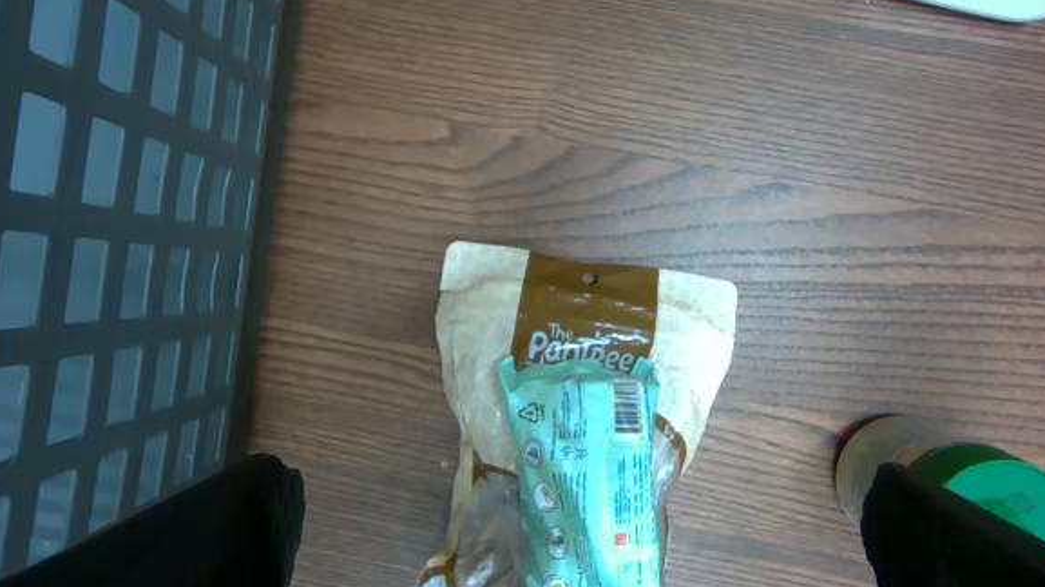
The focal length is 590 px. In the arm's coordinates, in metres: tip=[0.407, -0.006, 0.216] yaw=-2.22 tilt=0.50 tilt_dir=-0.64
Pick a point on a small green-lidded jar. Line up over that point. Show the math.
Small green-lidded jar: at (966, 468)
Going straight down, the gripper lands at: (576, 370)
Offset right in the image ≈ 0.153 m
Offset up in the image ≈ -0.033 m
Image right, in the arm's axes = (cos(yaw), sin(yaw)) = (cos(-2.22), sin(-2.22)) = (-0.605, -0.797)
Image up, in the arm's axes = (-sin(yaw), cos(yaw)) = (0.797, -0.605)
Move = offset right × image right + offset up × image up = 0.153 × (-0.605, -0.797) + (-0.033) × (0.797, -0.605) = (-0.119, -0.102) m
Goal = tip + move = (0.407, -0.006) + (-0.119, -0.102) = (0.288, -0.108) m
Length of the move = √((-0.119)² + (-0.102)²) = 0.157 m
Lined up already (within 0.02 m)? 0.157 ≥ 0.02, so no
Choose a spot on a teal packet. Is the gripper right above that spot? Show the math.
Teal packet: at (584, 404)
Going straight down, the gripper lands at: (576, 370)
Offset right in the image ≈ 0.003 m
Offset up in the image ≈ -0.015 m
Image right, in the arm's axes = (cos(yaw), sin(yaw)) = (cos(-2.22), sin(-2.22)) = (-0.605, -0.797)
Image up, in the arm's axes = (-sin(yaw), cos(yaw)) = (0.797, -0.605)
Move = offset right × image right + offset up × image up = 0.003 × (-0.605, -0.797) + (-0.015) × (0.797, -0.605) = (-0.014, 0.007) m
Goal = tip + move = (0.407, -0.006) + (-0.014, 0.007) = (0.393, 0.001) m
Length of the move = √((-0.014)² + 0.007²) = 0.016 m
Lined up (within 0.02 m)? 0.016 < 0.02, so yes
